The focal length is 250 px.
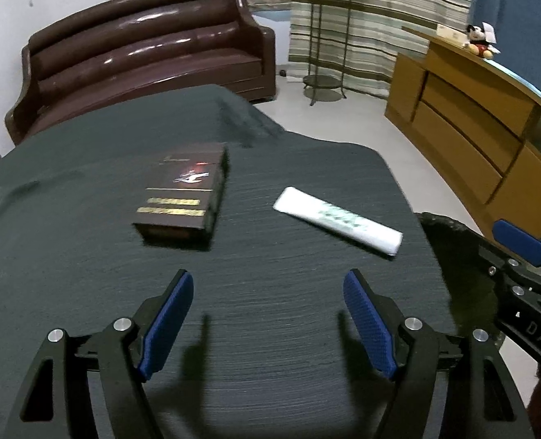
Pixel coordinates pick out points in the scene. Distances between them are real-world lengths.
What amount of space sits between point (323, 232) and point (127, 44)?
2033 millimetres

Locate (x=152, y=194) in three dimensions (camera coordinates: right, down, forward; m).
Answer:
(-0.087, -0.018, 0.172)

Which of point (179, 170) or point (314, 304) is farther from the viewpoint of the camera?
point (179, 170)

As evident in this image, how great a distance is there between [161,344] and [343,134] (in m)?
1.46

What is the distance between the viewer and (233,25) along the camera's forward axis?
4.883 ft

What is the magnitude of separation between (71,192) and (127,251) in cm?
12.6

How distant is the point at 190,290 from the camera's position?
0.371 feet

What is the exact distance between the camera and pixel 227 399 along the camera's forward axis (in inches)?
4.21

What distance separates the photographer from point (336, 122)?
1.44 meters

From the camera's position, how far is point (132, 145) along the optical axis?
0.29 m

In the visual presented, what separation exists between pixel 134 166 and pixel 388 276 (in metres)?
0.25

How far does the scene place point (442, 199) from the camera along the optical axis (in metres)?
1.00

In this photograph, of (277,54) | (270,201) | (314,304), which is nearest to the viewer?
(314,304)

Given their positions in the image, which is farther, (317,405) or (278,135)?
(278,135)

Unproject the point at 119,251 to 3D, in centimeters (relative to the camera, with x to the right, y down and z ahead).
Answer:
(-11.5, 2.5, 16.6)

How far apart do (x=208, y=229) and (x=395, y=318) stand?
0.13 metres

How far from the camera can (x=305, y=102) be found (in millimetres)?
1616

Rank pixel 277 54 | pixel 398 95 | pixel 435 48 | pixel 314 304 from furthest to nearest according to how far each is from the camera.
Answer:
pixel 277 54, pixel 398 95, pixel 435 48, pixel 314 304

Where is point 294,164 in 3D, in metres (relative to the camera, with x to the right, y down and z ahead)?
(0.022, -0.050, 0.225)

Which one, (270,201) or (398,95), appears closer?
(270,201)

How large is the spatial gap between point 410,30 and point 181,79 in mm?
1360

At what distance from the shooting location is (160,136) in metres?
0.30

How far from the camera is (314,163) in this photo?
22.6cm
